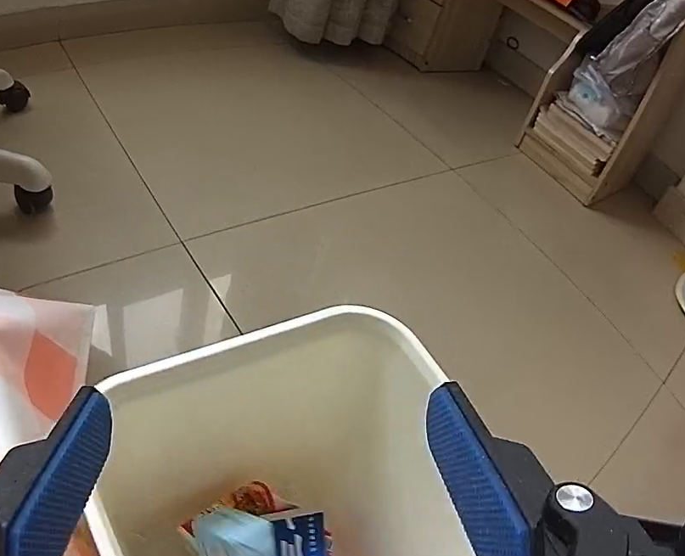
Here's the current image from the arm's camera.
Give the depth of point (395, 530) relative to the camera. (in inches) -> about 15.6 in
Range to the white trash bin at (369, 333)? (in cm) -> about 35.0 cm
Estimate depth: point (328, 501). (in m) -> about 0.459 m
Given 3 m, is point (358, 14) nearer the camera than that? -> yes
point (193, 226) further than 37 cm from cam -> yes
